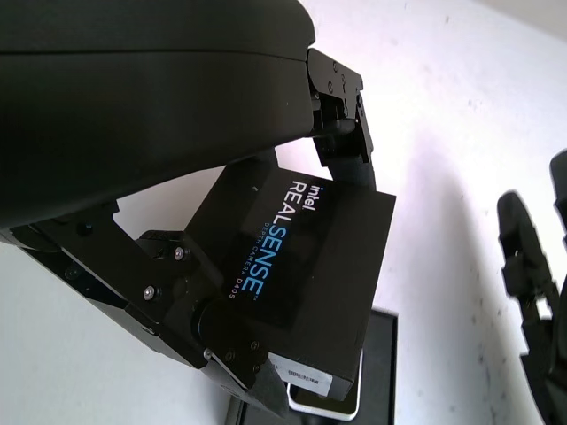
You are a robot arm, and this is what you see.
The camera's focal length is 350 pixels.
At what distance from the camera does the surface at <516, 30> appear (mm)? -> Estimated at 555 millimeters.
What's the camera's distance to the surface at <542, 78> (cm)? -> About 50.8 centimeters from the camera.
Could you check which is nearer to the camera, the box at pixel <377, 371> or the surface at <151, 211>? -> Pretty sure it's the box at pixel <377, 371>.
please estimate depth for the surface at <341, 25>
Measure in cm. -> I'd say 42.8 centimeters.
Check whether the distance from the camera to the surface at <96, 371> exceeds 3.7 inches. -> yes
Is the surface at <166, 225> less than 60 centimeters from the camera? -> yes
